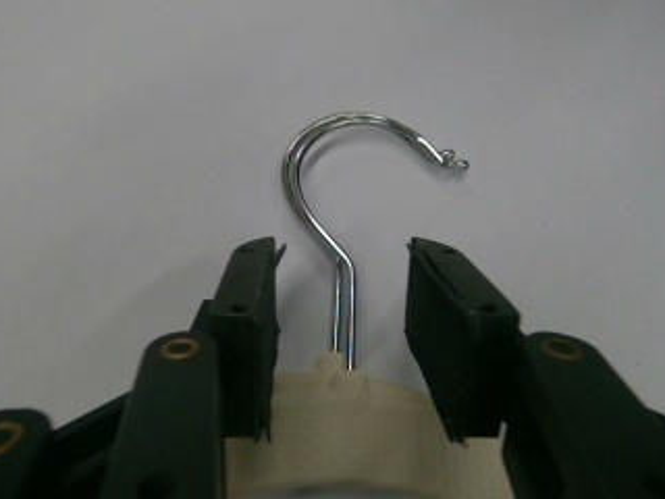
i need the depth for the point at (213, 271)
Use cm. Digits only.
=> 12.0
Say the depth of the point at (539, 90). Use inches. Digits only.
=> 6.3
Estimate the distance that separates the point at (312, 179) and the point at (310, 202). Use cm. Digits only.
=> 0.8
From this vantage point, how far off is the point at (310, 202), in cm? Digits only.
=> 13.3
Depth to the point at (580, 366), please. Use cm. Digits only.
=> 6.7
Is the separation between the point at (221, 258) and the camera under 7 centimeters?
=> no
